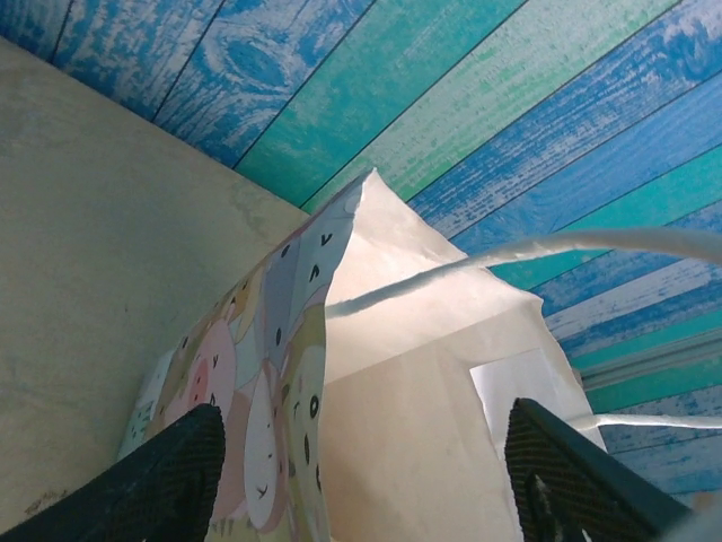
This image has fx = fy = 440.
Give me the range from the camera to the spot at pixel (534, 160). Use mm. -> Approx. 502 mm
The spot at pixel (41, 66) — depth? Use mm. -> Approx. 381 mm
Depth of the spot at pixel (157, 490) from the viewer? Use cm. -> Approx. 7 cm
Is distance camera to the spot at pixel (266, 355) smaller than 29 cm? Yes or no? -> Yes
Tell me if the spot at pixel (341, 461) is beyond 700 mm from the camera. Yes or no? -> No
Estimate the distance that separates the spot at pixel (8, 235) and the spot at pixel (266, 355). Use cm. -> Approx. 27 cm
